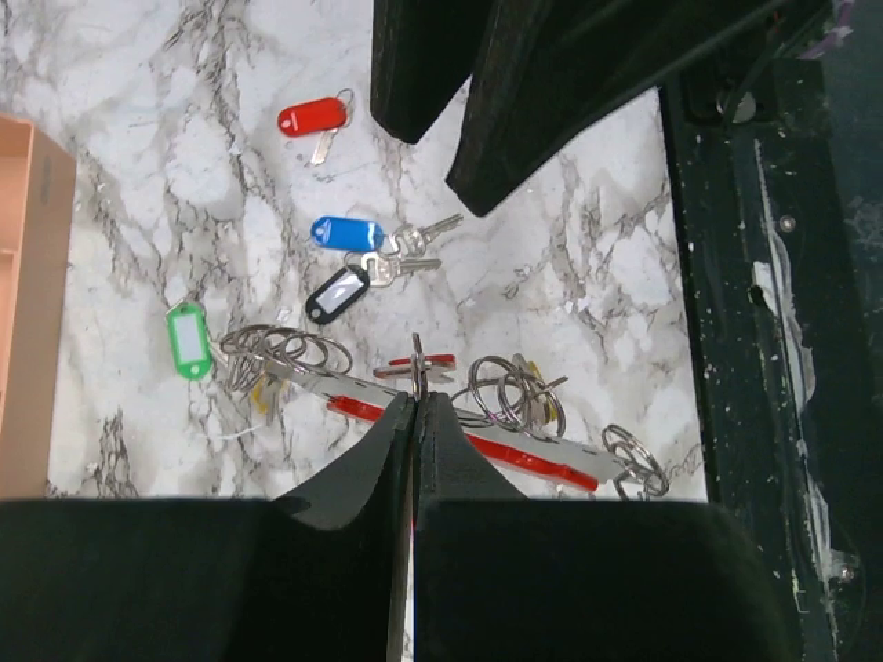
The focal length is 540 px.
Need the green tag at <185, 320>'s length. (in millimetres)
Around 50 millimetres long.

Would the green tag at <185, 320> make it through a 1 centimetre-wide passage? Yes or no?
no

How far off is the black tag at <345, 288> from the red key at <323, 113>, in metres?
~0.128 metres

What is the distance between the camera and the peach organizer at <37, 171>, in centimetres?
32.3 centimetres, roughly.

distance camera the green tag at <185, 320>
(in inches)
Approximately 13.6 inches.

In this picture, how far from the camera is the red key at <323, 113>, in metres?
Roughly 0.377 metres from the viewpoint.

